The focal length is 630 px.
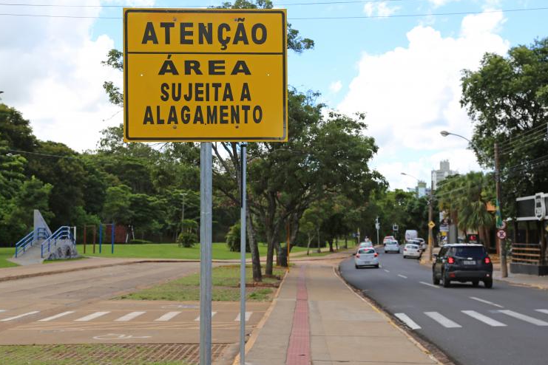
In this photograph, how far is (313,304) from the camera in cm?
1871

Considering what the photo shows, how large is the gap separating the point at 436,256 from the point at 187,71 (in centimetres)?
2413

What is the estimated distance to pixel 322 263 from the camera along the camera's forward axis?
180ft

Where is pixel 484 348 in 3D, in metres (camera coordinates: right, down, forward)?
(3.66, 2.89, 11.01)

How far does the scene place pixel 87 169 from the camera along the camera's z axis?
76298 millimetres

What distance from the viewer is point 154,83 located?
541 cm

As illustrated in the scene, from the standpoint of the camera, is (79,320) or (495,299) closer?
(79,320)

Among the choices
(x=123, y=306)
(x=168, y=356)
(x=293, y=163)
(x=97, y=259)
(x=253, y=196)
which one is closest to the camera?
(x=168, y=356)

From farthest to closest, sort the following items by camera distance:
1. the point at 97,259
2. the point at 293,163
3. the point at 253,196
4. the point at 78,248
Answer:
the point at 78,248
the point at 97,259
the point at 253,196
the point at 293,163

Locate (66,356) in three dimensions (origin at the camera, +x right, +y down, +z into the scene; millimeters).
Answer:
(-3099, 2597, 9447)

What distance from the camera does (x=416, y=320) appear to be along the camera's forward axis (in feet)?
49.7

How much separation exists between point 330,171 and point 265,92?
67.5 ft

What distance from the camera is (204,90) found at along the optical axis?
5.41 metres

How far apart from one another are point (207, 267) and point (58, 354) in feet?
18.6

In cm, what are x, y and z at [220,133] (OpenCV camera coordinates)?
(-45, -42, 537)

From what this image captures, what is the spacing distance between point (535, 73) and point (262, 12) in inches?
1382

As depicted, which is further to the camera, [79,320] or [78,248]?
[78,248]

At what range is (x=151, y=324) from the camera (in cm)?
1354

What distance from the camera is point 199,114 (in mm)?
5390

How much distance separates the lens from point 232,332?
12477 millimetres

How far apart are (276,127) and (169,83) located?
996mm

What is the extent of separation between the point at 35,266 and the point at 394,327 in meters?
28.6

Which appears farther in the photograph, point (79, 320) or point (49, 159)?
point (49, 159)
